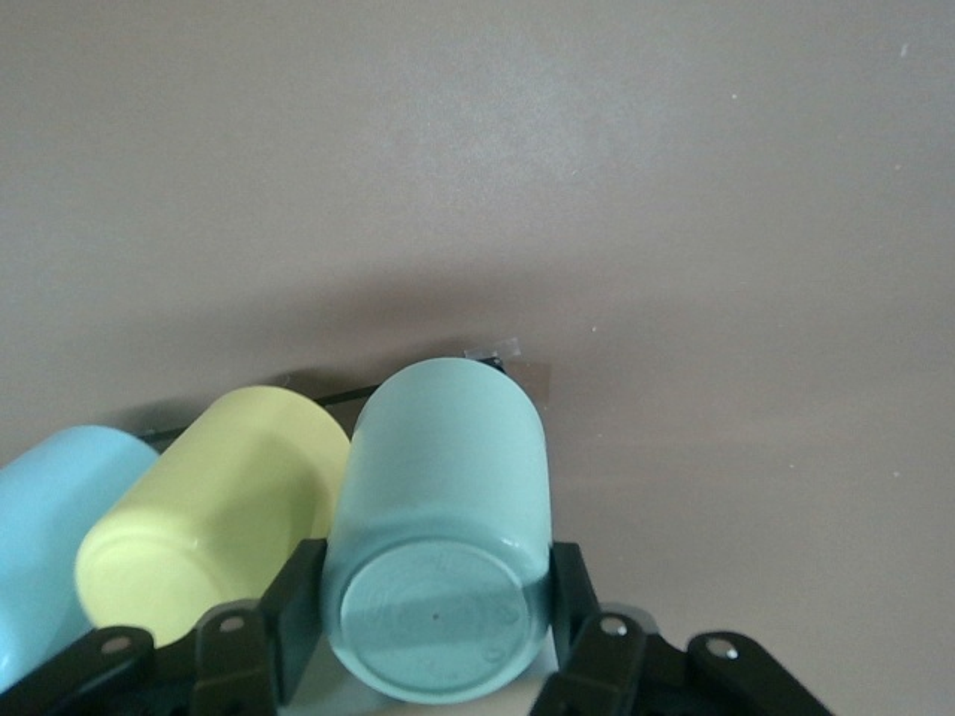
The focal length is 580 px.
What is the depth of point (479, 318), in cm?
31.3
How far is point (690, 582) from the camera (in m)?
0.357
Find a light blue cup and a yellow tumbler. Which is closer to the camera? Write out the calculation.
Light blue cup: at (436, 597), depth ≈ 13.4 cm
Yellow tumbler: at (200, 536), depth ≈ 16.4 cm
Depths: 13.4 < 16.4
Closer: light blue cup
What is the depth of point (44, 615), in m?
0.178
